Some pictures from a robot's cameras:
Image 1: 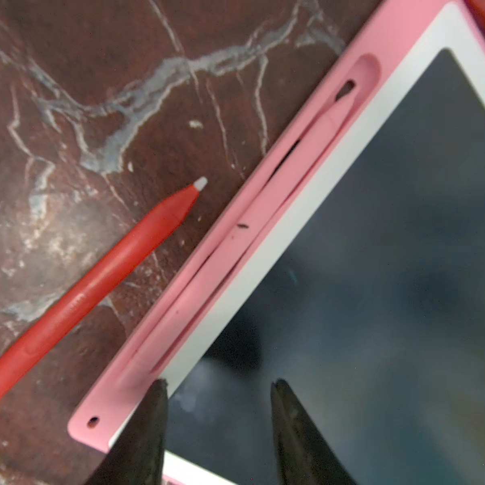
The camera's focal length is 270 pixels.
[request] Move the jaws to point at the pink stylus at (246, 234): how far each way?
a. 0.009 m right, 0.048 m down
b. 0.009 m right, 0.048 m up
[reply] b
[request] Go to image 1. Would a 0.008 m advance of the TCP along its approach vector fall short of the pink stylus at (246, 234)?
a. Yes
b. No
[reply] a
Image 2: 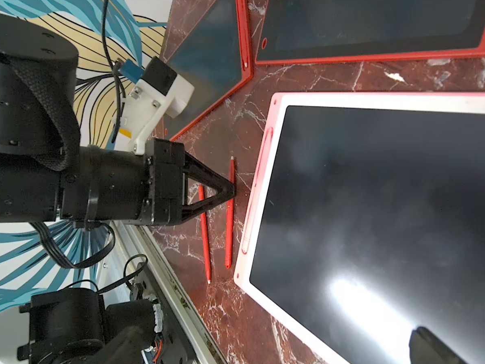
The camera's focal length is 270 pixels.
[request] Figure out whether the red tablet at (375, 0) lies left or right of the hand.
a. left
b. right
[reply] b
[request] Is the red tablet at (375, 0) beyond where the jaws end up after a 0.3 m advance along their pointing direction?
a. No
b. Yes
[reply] a
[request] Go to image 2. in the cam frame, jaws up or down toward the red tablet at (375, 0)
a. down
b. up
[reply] b
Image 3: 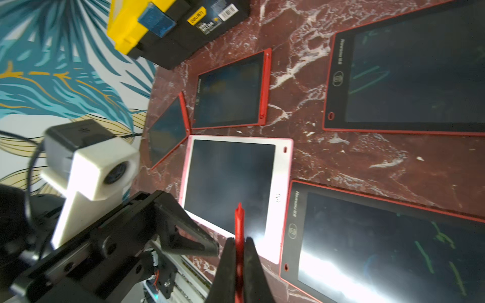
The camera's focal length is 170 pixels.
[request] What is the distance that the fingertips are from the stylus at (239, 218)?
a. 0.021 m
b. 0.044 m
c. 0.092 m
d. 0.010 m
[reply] a
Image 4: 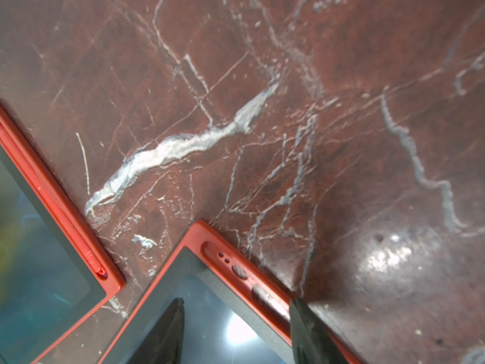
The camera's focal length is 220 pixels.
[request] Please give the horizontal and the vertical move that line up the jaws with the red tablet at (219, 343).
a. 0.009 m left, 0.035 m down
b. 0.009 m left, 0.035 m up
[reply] a
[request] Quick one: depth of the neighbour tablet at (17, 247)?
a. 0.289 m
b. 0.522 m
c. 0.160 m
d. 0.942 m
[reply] c
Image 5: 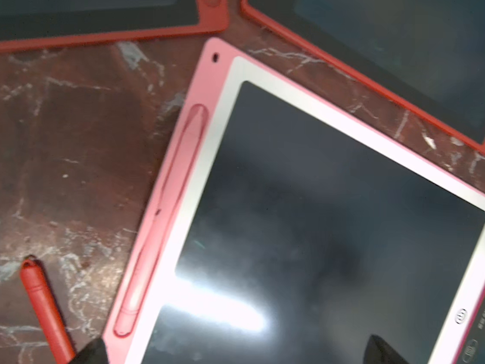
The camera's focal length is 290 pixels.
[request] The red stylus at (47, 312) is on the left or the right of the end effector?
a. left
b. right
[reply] a
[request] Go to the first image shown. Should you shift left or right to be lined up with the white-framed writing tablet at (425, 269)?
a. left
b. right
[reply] b
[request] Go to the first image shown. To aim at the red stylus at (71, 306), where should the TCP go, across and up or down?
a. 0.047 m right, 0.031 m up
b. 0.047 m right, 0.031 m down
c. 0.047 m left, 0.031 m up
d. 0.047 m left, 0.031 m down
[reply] c
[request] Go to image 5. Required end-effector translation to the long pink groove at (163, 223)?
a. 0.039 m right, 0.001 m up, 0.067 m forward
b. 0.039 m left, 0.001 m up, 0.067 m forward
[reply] b
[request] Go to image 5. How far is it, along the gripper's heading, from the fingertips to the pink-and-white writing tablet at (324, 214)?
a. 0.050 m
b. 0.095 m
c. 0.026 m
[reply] b
